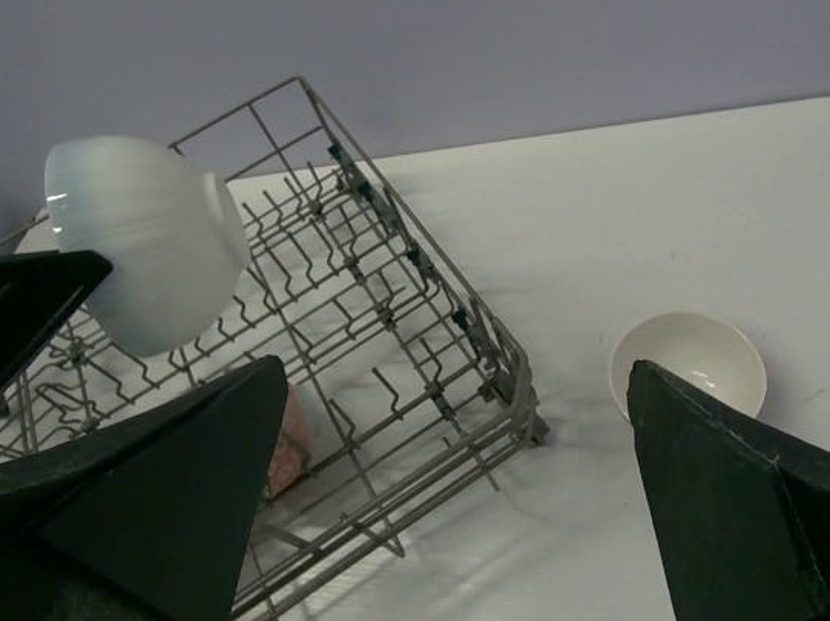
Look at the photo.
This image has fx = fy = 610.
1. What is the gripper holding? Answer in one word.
Bowl
2. The small white round bowl @ (688,364) sits on which side of the fingers, left or right?
right
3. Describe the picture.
A white bowl is held over a metal wire dish rack, with another white bowl on the white surface to the right and dark gripper parts at the edges.
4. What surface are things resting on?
They are resting on a plain white surface, with a greyish wall behind it.
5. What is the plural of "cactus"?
Cacti or cactuses
